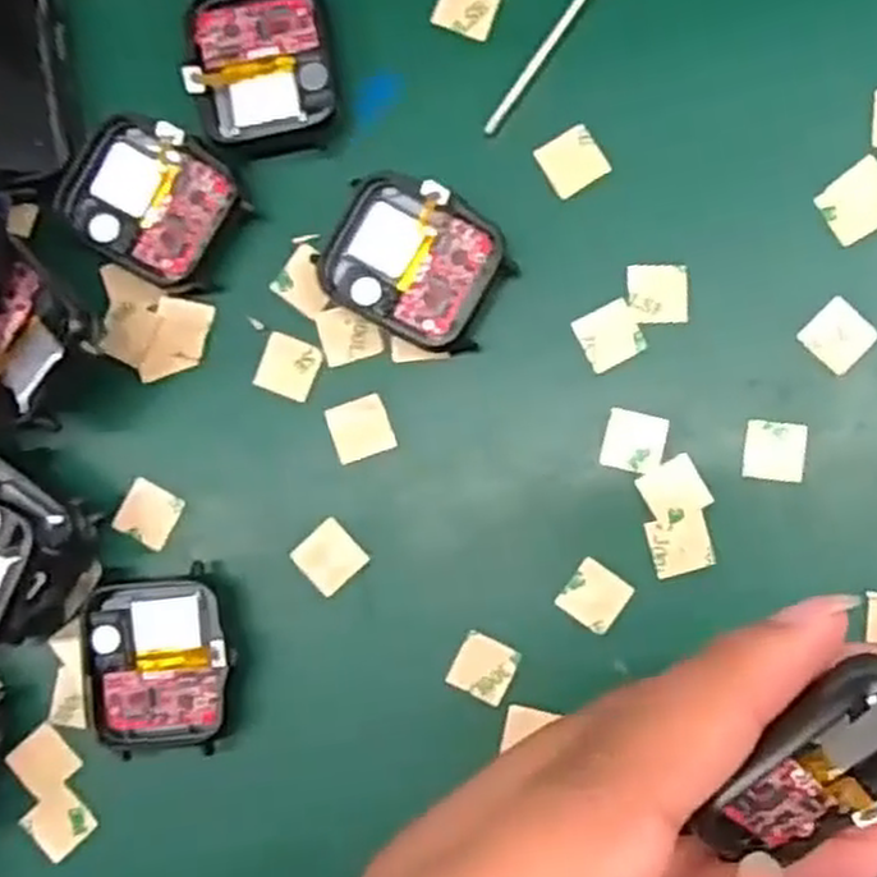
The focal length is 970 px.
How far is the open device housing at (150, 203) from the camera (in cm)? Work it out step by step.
Opposite edges: (82, 154), (218, 239)
Physical span ≈ 4.2 cm
Apparent span = √((218 - 82)² + (239 - 154)²) = 160 px
Depth = focal length · physical span / apparent span = 970 · 4.2 / 160 = 25.5 cm
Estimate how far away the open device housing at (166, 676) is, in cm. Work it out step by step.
Opposite edges: (155, 578), (155, 750)
Physical span ≈ 4.5 cm
Apparent span = 750 - 578 = 172 px
Depth = focal length · physical span / apparent span = 970 · 4.5 / 172 = 25.4 cm
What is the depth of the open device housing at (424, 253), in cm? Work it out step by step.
Opposite edges: (341, 222), (486, 300)
Physical span ≈ 4.3 cm
Apparent span = √((486 - 341)² + (300 - 222)²) = 165 px
Depth = focal length · physical span / apparent span = 970 · 4.3 / 165 = 25.3 cm
